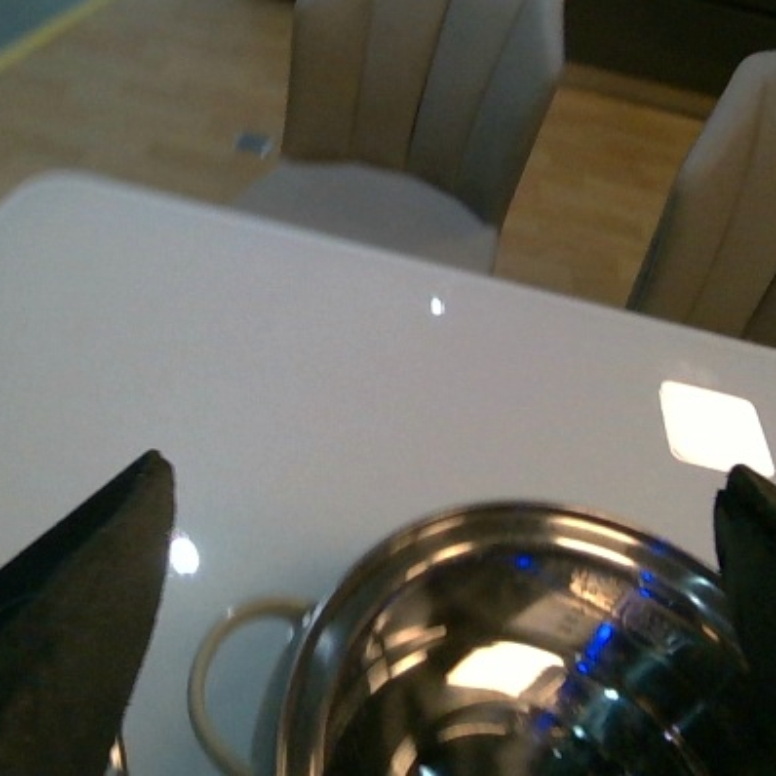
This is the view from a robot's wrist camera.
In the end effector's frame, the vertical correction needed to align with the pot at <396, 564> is 0.19 meters down.
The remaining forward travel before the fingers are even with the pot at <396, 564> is 0.16 meters.
